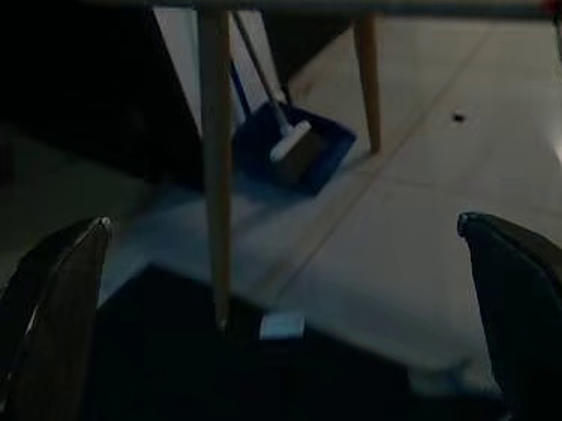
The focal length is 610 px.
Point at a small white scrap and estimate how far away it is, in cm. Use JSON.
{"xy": [283, 324], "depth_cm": 116.4}
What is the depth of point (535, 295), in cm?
8.6
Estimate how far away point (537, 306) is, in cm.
8.4
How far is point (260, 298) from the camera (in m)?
1.24
